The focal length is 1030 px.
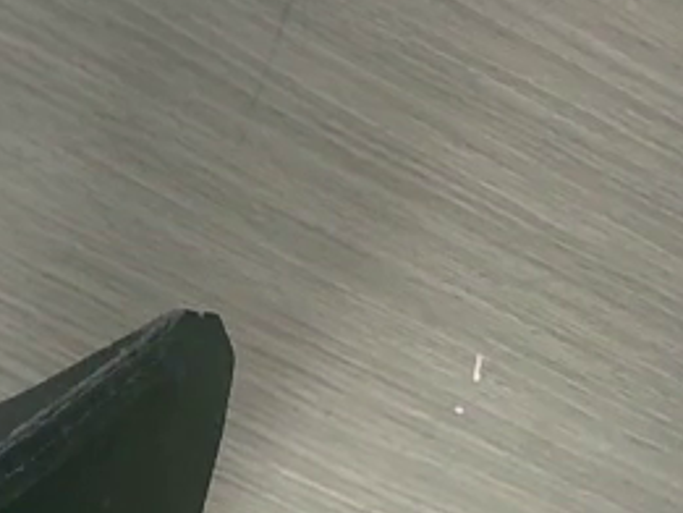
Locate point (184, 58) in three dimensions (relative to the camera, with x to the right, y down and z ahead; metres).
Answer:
(-0.057, -0.074, 0.399)

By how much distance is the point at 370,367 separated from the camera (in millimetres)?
396

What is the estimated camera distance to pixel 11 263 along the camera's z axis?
391mm

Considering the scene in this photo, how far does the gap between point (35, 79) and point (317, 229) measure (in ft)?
0.374

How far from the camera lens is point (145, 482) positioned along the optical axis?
126 mm

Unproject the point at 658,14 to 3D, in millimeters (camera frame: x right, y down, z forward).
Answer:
(132, -102, 414)

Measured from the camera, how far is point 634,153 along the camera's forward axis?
0.409 metres

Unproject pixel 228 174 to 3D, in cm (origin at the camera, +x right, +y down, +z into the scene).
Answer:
(-4.0, -3.1, 39.7)

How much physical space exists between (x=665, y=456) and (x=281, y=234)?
176 millimetres

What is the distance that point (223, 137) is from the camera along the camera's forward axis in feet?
1.307

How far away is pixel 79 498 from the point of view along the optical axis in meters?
0.109

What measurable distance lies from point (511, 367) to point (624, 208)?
0.261 ft

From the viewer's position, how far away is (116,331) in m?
0.391

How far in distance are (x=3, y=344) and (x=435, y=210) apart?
0.161 metres

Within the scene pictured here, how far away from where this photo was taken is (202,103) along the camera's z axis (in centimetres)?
39.9

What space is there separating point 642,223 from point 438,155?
88 mm

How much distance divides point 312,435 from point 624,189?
0.512ft

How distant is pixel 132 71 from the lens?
398 millimetres
